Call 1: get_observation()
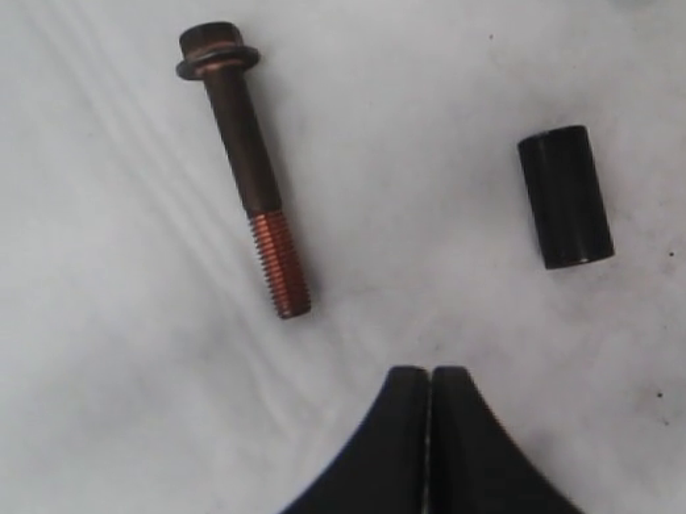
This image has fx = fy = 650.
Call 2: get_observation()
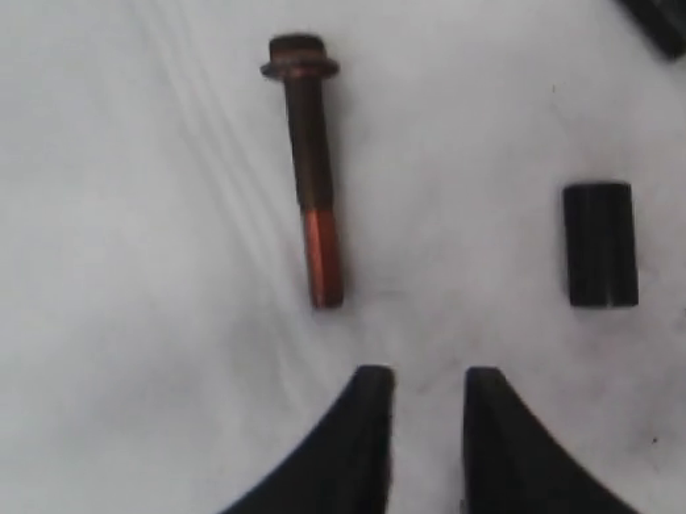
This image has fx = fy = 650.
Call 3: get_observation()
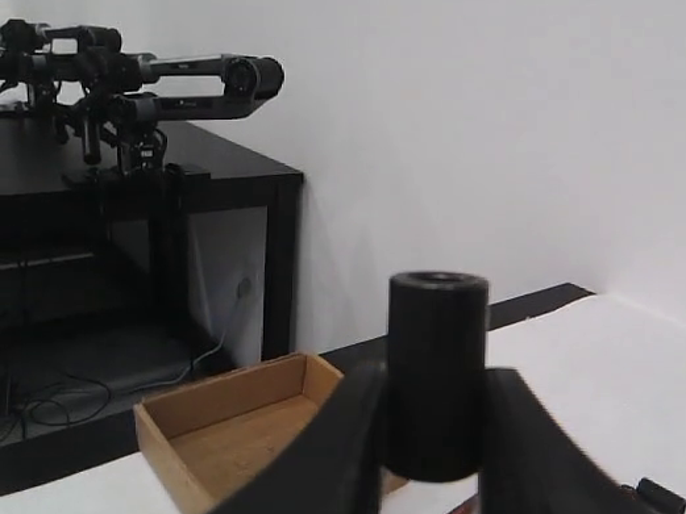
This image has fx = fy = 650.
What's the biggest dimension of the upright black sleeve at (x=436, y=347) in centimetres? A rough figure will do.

4 centimeters

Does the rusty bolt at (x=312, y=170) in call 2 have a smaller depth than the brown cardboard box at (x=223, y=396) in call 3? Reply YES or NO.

YES

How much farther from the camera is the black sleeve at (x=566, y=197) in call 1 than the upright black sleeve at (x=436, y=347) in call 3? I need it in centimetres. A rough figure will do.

5 centimeters

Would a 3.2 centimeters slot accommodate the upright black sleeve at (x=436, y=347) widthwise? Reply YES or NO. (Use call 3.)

YES

